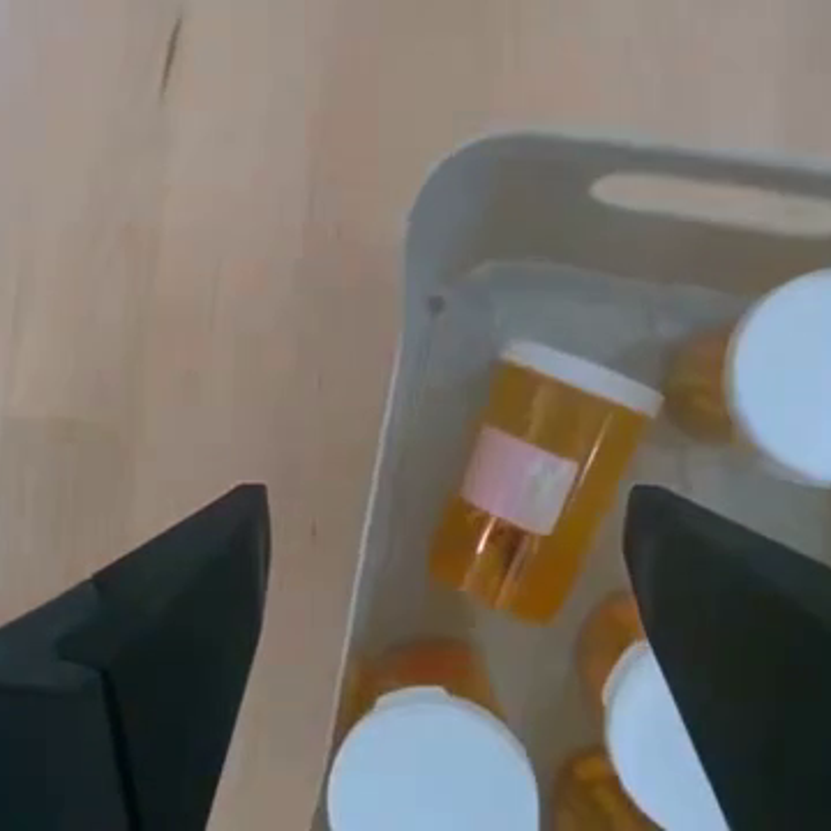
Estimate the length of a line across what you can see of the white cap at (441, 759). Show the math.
Physical span ≈ 4.0 cm
Edge pixels: (335, 759), (527, 759)
Span in the image = 527 − 335 = 192 px
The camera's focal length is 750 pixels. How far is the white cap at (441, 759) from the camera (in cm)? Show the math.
Depth = focal length × physical span ÷ span in the image = 750 × 4.0 ÷ 192 = 15.6 cm
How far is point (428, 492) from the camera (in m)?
0.227
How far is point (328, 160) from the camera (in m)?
0.235
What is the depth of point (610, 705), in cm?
16.0
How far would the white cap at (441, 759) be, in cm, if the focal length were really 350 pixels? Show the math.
Depth = focal length × physical span ÷ span in the image = 350 × 4.0 ÷ 192 = 7.3 cm
